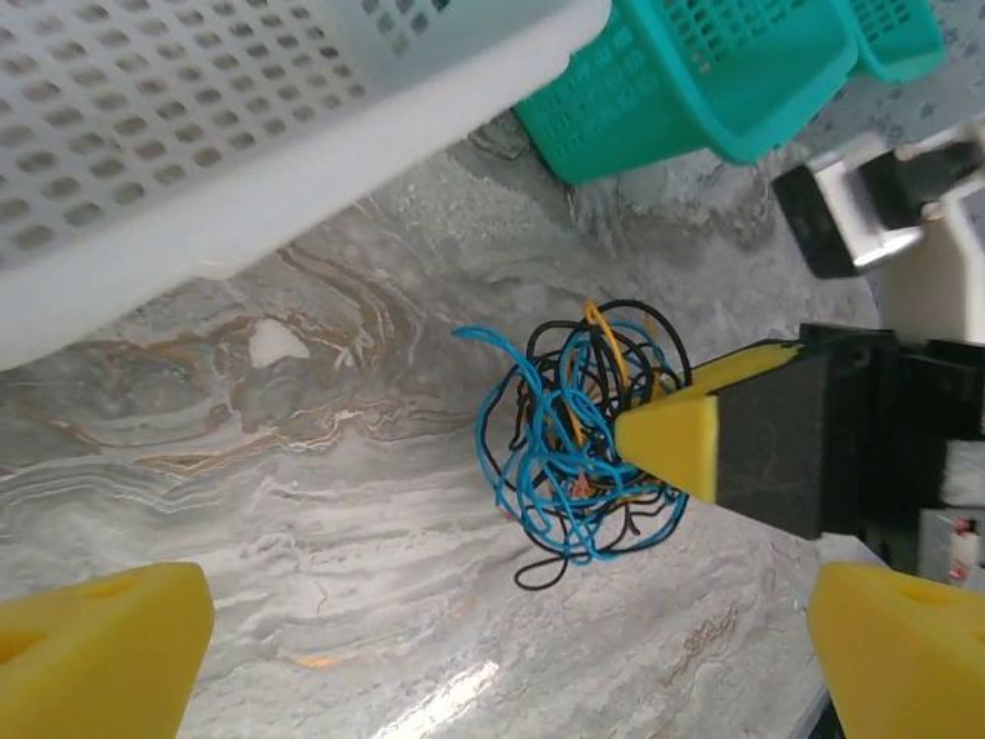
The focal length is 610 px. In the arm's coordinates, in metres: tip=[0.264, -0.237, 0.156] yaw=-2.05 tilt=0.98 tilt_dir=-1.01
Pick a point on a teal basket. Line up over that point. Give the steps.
Teal basket: at (682, 76)
Going straight down, the gripper lands at: (257, 596)
Gap right in the picture ≈ 0.107 m
Gap up in the picture ≈ 0.193 m
Picture right, in the arm's axes = (cos(yaw), sin(yaw)) = (cos(-2.05), sin(-2.05)) = (-0.461, -0.887)
Picture up, in the arm's axes = (-sin(yaw), cos(yaw)) = (0.887, -0.461)
Move = gap right × picture right + gap up × picture up = 0.107 × (-0.461, -0.887) + 0.193 × (0.887, -0.461) = (0.122, -0.184) m
New position = tip + move = (0.264, -0.237) + (0.122, -0.184) = (0.386, -0.421) m
Distance to move = √(0.122² + (-0.184)²) = 0.221 m
Lined up already (within 0.02 m)? 0.221 ≥ 0.02, so no
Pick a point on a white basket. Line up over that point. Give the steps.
White basket: at (179, 134)
Going straight down, the gripper lands at: (257, 596)
Gap right in the picture ≈ -0.052 m
Gap up in the picture ≈ 0.154 m
Picture right, in the arm's axes = (cos(yaw), sin(yaw)) = (cos(-2.05), sin(-2.05)) = (-0.461, -0.887)
Picture up, in the arm's axes = (-sin(yaw), cos(yaw)) = (0.887, -0.461)
Move = gap right × picture right + gap up × picture up = -0.052 × (-0.461, -0.887) + 0.154 × (0.887, -0.461) = (0.161, -0.025) m
New position = tip + move = (0.264, -0.237) + (0.161, -0.025) = (0.425, -0.262) m
Distance to move = √(0.161² + (-0.025)²) = 0.163 m
Lined up already (within 0.02 m)? 0.163 ≥ 0.02, so no
